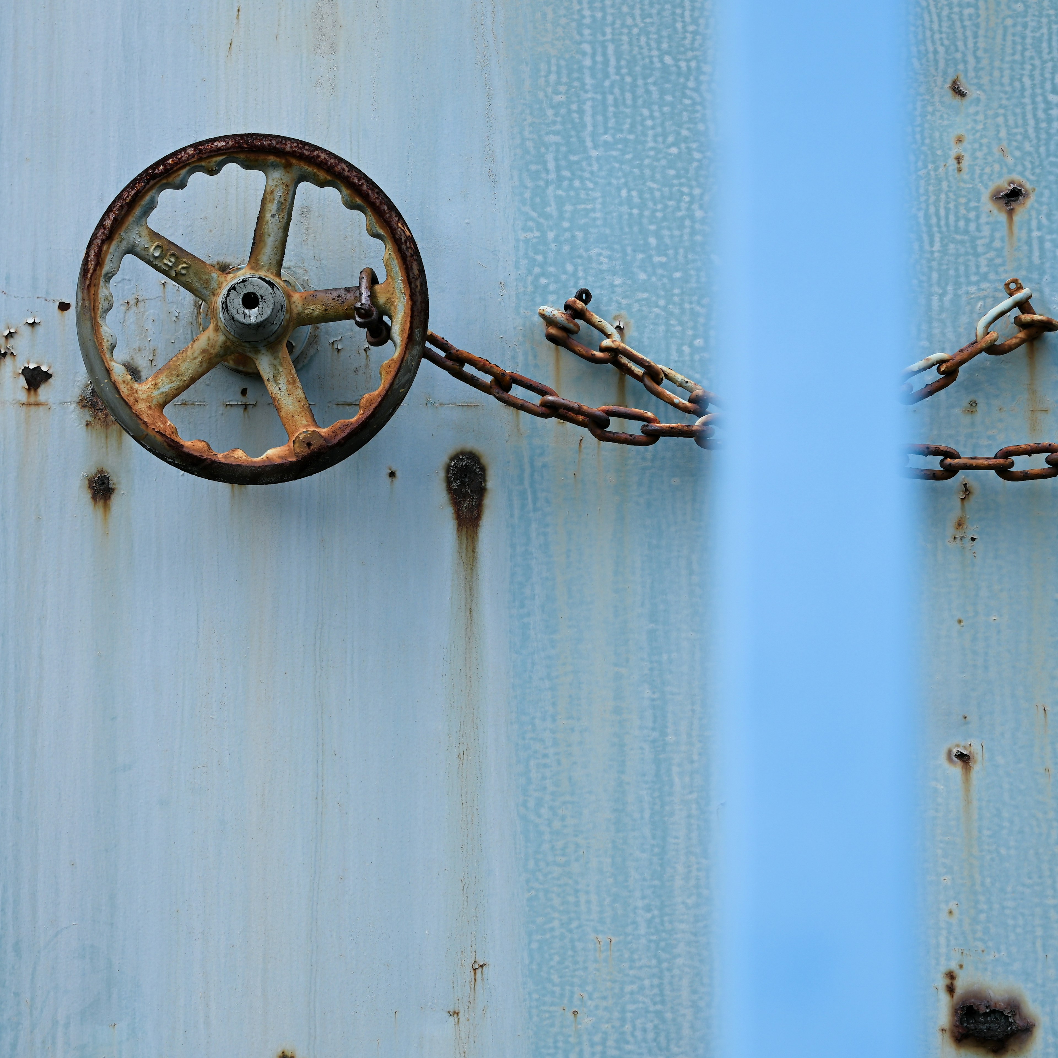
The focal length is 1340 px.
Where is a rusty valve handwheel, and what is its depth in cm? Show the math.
Pixel: (252, 309)
Opposite edges: (77, 325), (426, 296)
Span in the image = √((426 - 77)² + (325 - 296)²) = 350 px
True span ≈ 34.9 cm
Distance = focal length · true span / span in the image = 1340 · 34.9 / 350 = 133.6 cm
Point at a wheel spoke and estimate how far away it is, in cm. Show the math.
Pixel: (273, 222)
Opposite edges: (264, 271), (284, 169)
Span in the image = √((284 - 264)² + (271 - 169)²) = 104 px
True span ≈ 10.5 cm
Distance = focal length · true span / span in the image = 1340 · 10.5 / 104 = 135.3 cm
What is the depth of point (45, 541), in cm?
146.6
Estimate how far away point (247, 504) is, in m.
1.47
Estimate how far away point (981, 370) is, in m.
1.47
